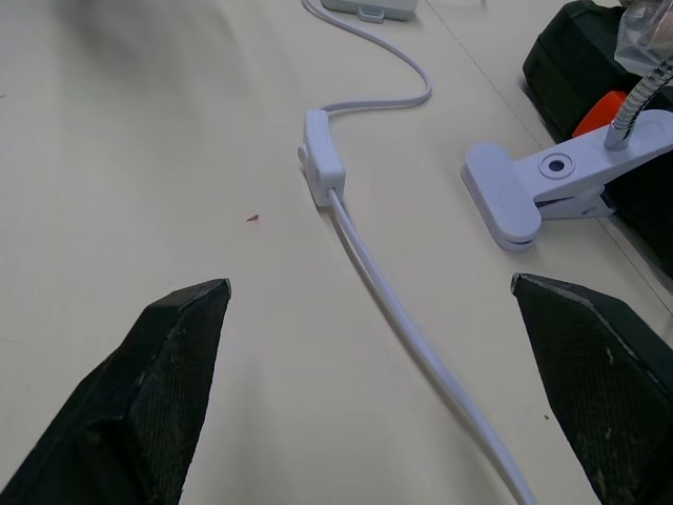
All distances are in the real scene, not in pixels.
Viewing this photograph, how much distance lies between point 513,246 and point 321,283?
0.114m

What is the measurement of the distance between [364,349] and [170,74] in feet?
0.698

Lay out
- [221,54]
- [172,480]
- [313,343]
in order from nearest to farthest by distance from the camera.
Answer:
1. [172,480]
2. [313,343]
3. [221,54]

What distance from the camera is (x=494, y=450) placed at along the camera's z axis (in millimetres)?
165

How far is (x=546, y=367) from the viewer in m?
0.088

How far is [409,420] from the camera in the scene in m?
0.168

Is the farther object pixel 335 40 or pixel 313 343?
pixel 335 40

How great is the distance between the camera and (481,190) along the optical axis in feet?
0.786

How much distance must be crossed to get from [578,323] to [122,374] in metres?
0.078

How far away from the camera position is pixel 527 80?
1.112 feet

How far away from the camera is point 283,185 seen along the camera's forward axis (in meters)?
0.229

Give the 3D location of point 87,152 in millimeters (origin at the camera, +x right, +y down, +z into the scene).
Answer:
(-125, -51, 211)

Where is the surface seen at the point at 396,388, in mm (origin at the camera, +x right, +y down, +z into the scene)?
(28, 58, 175)

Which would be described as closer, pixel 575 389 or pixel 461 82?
pixel 575 389

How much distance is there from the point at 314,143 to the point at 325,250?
5.9cm

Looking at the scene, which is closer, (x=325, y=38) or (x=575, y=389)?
(x=575, y=389)

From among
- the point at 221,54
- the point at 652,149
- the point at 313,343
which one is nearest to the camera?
the point at 313,343

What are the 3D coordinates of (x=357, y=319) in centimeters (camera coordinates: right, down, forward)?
(1.2, 3.1, 19.0)

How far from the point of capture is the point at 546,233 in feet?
0.810

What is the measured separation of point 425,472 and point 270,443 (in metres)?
0.061

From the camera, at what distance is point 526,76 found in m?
0.340

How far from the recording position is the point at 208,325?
0.089m

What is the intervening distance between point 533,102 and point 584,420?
1.106ft
